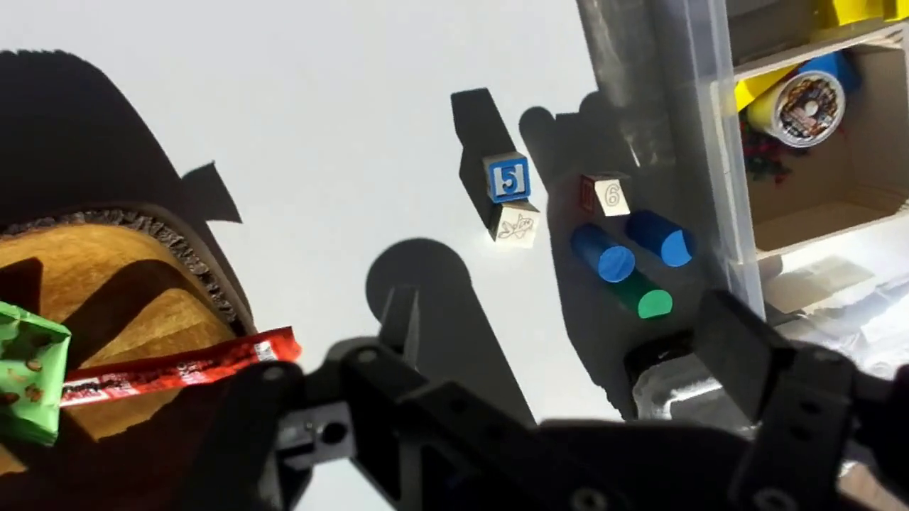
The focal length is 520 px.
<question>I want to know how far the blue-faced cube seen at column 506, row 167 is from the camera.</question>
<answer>Maybe 38.1cm.</answer>
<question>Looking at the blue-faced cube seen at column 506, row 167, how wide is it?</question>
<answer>About 3.2cm, judging by the image.</answer>
